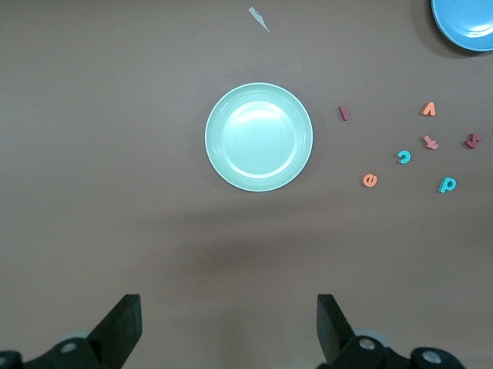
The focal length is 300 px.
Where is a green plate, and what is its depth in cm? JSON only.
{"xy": [259, 136], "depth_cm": 56.3}
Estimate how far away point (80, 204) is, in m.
0.58
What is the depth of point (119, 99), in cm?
55.4
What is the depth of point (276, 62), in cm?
54.8
